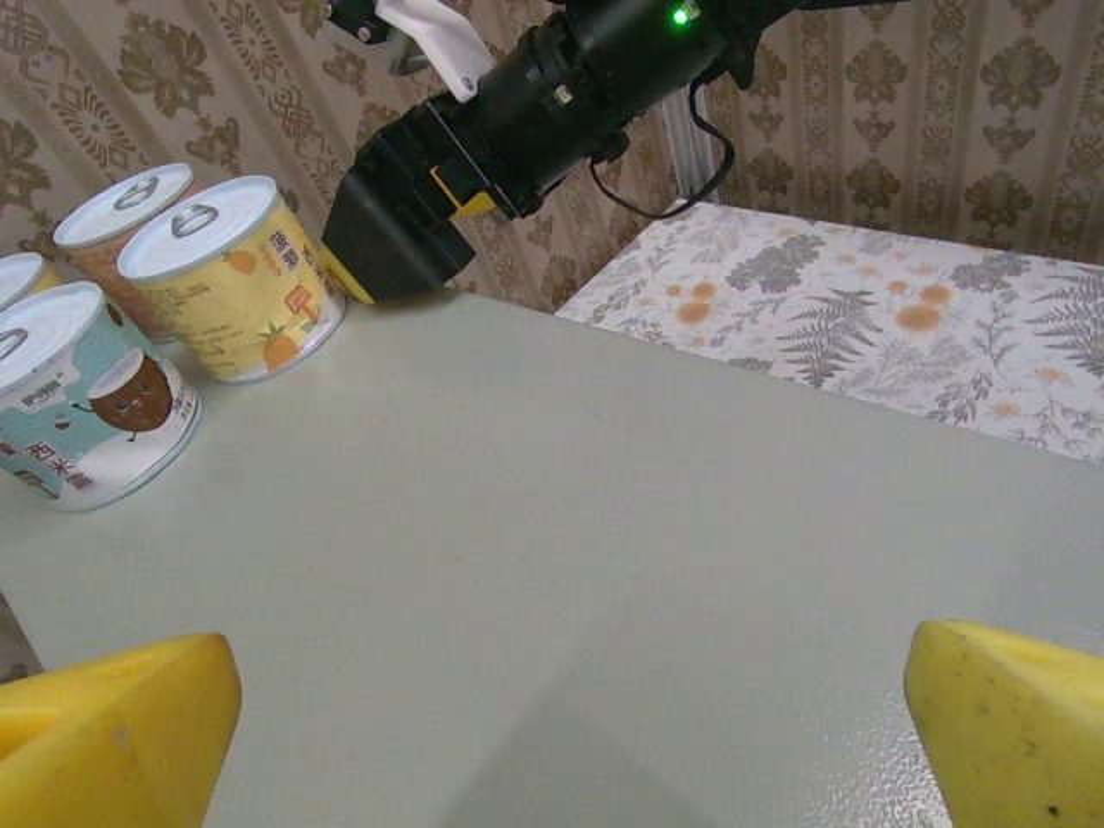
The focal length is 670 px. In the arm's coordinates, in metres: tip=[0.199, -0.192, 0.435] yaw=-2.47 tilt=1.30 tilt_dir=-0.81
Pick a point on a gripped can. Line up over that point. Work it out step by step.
Gripped can: at (106, 223)
Spot straight below the gripper: (667, 818)
Error right in the image ≈ -0.236 m
Error up in the image ≈ 0.261 m
Image right, in the arm's axes = (cos(yaw), sin(yaw)) = (cos(-2.47), sin(-2.47)) = (-0.783, -0.622)
Image up, in the arm's axes = (-sin(yaw), cos(yaw)) = (0.622, -0.783)
Move = error right * image right + error up * image up = -0.236 * (-0.783, -0.622) + 0.261 * (0.622, -0.783) = (0.347, -0.058) m
New position = tip + move = (0.199, -0.192) + (0.347, -0.058) = (0.546, -0.250) m
Distance to move = sqrt(0.347^2 + (-0.058)^2) = 0.352 m
Lined up before moving (within 0.02 m)? 0.352 >= 0.02, so no
